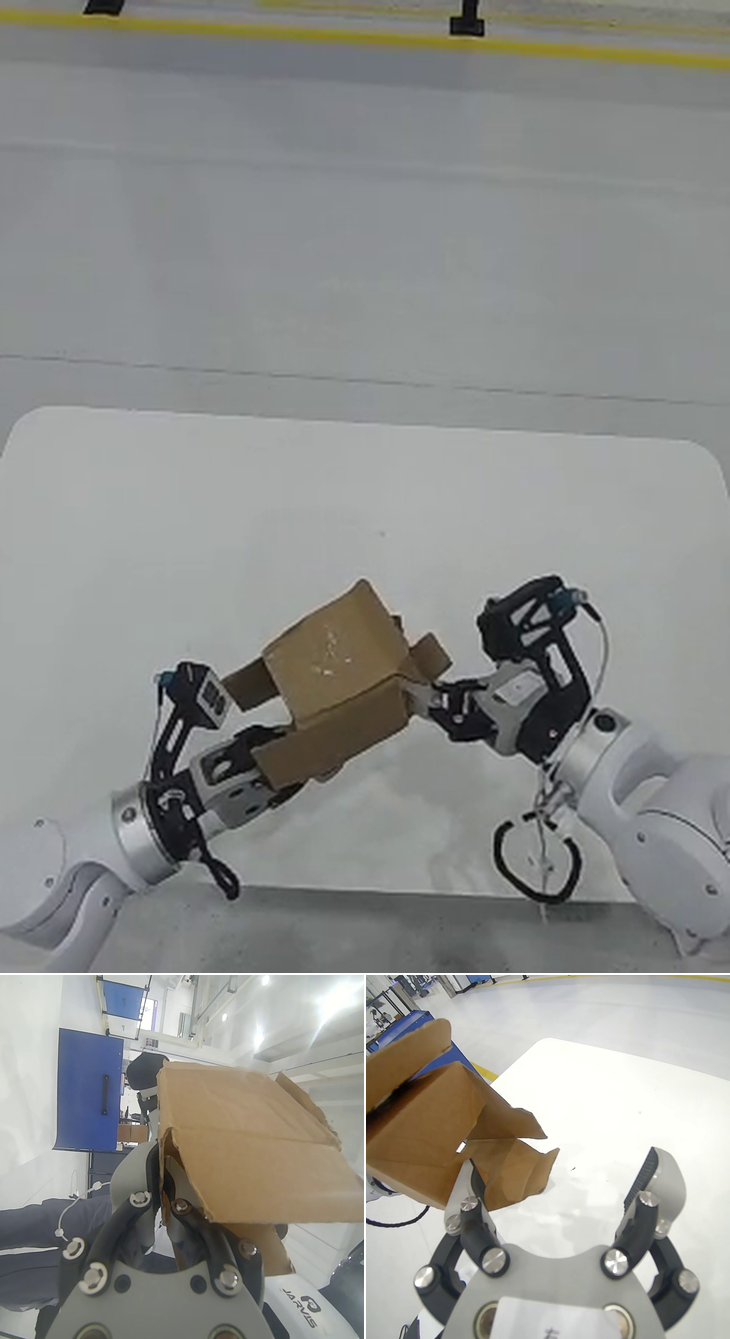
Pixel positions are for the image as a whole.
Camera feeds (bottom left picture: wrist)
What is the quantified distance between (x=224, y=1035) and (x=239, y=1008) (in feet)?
3.058

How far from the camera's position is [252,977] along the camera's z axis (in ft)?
14.007

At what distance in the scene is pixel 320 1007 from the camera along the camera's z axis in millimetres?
3708

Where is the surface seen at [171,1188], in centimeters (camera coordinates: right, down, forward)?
(-0.6, 1.9, 10.9)

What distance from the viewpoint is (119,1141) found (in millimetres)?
820

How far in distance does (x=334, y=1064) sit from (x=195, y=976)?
185.05 inches

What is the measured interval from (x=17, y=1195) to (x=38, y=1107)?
1.543 meters

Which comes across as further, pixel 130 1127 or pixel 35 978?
pixel 130 1127

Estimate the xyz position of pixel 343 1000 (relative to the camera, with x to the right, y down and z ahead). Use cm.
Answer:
(311.6, -298.7, 332.0)

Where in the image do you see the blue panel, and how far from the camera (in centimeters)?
[122,1000], 395.7 centimeters

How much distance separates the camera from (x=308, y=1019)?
4.037 m

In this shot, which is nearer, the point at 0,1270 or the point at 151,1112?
the point at 151,1112

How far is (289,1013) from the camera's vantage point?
4292 millimetres

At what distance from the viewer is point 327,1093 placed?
463.5 centimetres

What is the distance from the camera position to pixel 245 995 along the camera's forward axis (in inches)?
189.44

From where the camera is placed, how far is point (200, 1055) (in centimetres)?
580.2

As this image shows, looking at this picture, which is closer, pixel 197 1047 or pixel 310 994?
pixel 310 994

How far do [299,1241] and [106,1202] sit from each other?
211.89 inches
